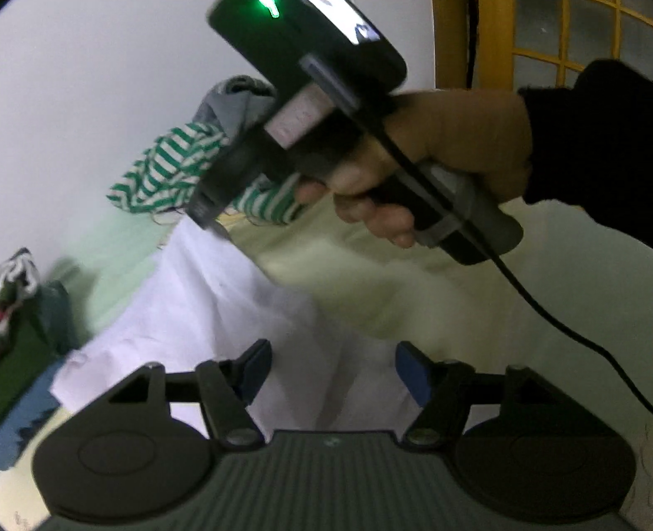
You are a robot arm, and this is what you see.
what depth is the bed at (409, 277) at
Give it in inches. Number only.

10.2

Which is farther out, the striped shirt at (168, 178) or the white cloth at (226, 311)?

striped shirt

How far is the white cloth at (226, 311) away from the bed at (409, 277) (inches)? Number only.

6.1

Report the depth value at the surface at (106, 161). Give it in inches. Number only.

14.5

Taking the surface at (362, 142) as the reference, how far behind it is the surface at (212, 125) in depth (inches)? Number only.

10.2

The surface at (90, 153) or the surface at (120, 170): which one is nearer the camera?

surface at (90, 153)

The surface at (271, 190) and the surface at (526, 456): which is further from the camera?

surface at (271, 190)

